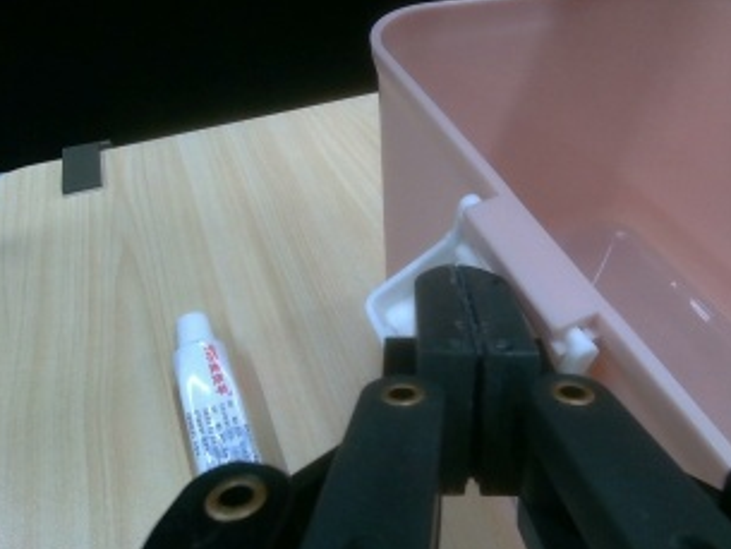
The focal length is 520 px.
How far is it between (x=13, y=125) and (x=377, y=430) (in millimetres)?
1220

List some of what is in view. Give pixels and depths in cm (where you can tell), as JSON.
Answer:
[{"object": "white latch", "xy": [406, 286]}, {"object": "box", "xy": [679, 169], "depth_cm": 23.4}]

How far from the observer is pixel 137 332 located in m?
0.241

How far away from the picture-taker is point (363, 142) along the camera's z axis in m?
0.332

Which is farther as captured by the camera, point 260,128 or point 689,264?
point 260,128

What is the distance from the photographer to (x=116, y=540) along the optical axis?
0.601 ft

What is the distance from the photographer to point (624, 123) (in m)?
0.235

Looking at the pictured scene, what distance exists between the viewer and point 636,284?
0.815 ft

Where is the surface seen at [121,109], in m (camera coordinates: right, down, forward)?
(-0.445, -0.303, 0.993)

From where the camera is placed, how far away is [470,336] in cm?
7.4

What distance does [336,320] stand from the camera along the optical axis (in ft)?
0.792

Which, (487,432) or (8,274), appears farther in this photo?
(8,274)

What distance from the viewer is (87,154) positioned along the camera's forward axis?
0.328m

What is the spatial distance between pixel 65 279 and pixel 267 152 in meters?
0.131

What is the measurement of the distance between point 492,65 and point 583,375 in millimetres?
144

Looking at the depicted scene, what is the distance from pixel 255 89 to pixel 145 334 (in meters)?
0.820

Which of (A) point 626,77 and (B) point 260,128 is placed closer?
(A) point 626,77

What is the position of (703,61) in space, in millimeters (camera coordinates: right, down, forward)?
(140, -89, 204)
